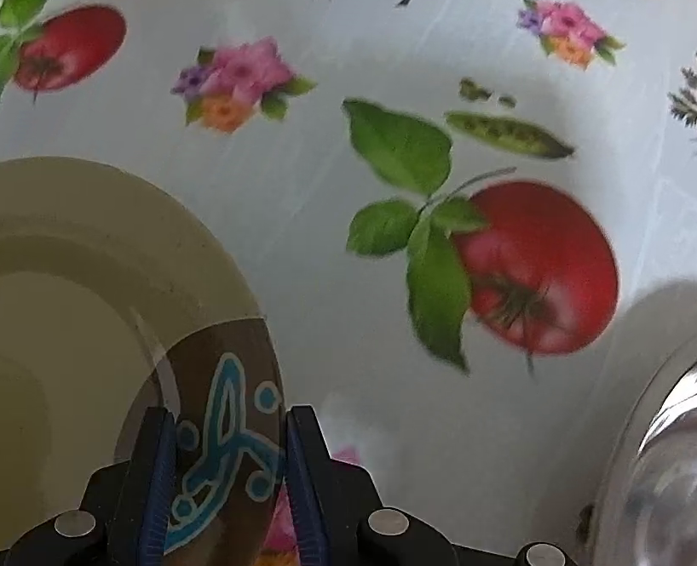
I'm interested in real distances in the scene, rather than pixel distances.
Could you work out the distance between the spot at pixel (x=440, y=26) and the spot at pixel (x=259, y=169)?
Around 4.6 inches.
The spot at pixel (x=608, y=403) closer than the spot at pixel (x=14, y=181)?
No.
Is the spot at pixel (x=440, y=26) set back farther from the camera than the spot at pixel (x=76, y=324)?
Yes.
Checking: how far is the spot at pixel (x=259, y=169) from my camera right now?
Around 7.6 inches.
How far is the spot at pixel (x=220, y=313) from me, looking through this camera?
Around 4.9 inches.
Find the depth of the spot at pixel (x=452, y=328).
Around 6.8 inches.
